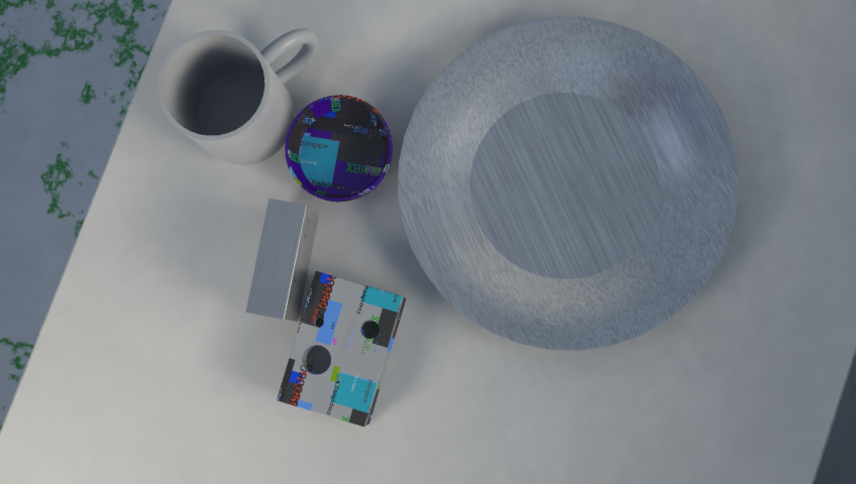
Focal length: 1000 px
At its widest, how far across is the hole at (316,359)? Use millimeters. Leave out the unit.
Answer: 19
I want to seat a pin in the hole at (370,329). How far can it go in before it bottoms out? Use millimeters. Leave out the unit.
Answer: 19
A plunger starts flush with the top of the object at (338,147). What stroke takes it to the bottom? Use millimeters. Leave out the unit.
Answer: 18
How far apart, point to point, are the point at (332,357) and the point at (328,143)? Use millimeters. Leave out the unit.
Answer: 149
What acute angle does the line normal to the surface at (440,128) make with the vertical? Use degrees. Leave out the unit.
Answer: 24
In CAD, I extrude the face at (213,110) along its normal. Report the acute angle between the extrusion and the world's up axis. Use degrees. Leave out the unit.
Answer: 0
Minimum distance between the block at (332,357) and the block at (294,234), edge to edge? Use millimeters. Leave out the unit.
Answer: 7
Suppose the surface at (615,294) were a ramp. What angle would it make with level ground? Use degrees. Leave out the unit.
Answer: 22
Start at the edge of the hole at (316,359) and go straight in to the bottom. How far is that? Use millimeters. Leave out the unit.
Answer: 16
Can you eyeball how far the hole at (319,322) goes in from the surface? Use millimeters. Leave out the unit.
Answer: 4
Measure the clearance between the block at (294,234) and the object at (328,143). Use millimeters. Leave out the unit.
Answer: 9
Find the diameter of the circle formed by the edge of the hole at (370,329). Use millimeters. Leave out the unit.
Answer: 12
